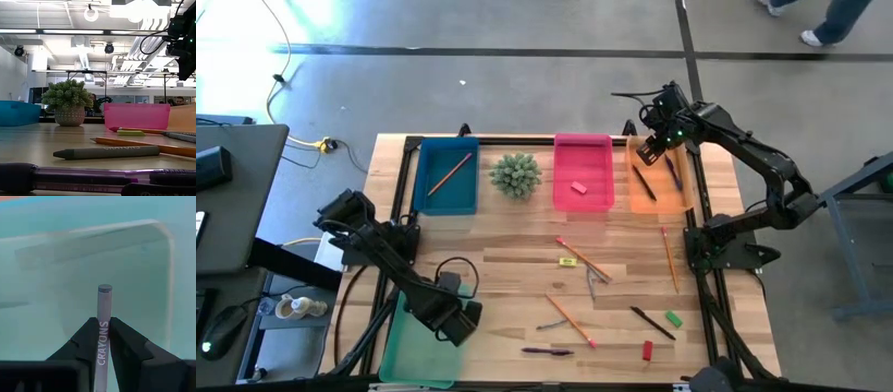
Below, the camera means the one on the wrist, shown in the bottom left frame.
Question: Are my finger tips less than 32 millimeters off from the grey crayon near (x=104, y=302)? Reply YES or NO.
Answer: YES

